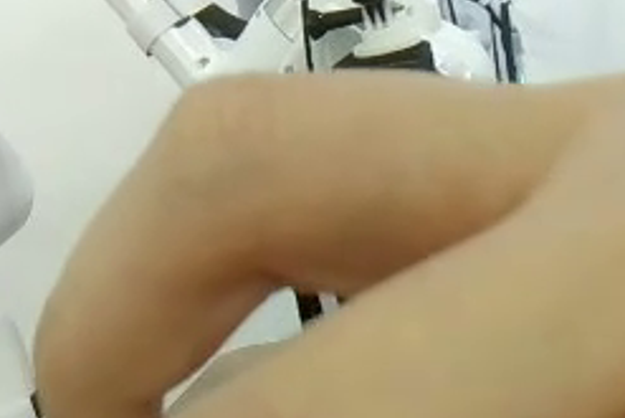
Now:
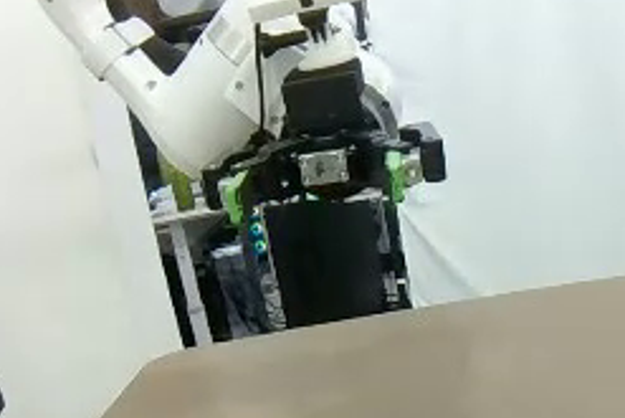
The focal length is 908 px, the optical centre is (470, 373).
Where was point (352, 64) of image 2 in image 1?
[420, 50]
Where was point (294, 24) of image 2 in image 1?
[346, 0]
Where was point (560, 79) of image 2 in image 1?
out of view
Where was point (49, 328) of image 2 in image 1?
hidden
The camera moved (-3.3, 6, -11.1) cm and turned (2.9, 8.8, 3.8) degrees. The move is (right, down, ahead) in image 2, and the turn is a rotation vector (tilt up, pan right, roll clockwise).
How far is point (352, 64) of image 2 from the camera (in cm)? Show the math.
Same point in image 1: (420, 50)
Lens distortion: too large to triangulate
Depth: about 57.7 cm
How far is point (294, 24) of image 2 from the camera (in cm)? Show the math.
Same point in image 1: (346, 0)
Lens distortion: too large to triangulate
Depth: about 57.5 cm
